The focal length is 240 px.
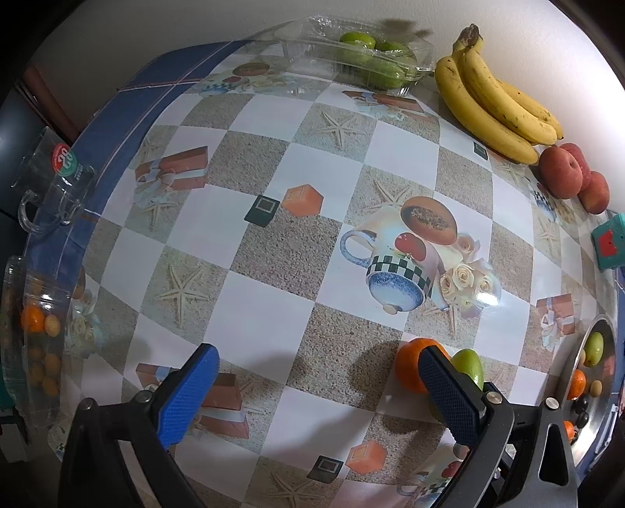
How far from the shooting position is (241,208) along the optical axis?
0.175 m

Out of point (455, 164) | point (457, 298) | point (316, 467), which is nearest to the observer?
point (316, 467)

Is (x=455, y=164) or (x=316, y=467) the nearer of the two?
(x=316, y=467)

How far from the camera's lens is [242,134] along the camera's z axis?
0.619 ft

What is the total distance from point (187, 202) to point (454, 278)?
227mm

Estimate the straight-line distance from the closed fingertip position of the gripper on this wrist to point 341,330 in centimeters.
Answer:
3.2

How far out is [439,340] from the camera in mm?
157

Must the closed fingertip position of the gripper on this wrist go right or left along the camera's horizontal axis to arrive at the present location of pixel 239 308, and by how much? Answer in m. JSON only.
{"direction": "left", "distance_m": 0.053}

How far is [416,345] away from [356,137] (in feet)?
0.587

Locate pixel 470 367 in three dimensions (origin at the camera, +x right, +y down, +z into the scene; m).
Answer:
(0.101, 0.060, 0.124)

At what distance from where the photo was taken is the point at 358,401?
14.7cm

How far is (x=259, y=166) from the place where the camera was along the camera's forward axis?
0.183 metres

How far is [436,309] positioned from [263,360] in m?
0.129

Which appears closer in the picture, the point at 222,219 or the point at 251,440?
the point at 251,440

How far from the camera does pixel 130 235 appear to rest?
17.1 centimetres

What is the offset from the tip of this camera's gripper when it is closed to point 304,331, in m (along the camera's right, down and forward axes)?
(-0.008, 0.003, 0.027)

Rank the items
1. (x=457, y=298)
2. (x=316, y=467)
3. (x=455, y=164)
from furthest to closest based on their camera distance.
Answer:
(x=455, y=164) → (x=457, y=298) → (x=316, y=467)

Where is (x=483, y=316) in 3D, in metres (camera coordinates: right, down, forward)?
(0.137, 0.034, 0.160)

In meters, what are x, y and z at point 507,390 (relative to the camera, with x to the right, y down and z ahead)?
(0.172, 0.103, 0.146)

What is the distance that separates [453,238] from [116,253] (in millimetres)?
299

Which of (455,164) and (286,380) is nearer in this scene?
(286,380)

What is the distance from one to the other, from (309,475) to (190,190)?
249mm

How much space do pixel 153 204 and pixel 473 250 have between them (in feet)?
0.936

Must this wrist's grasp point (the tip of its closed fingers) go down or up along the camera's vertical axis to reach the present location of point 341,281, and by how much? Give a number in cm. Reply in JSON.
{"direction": "up", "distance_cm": 3.1}

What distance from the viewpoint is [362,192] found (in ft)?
0.588

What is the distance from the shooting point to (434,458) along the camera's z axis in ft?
0.439

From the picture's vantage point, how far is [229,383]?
0.485 ft
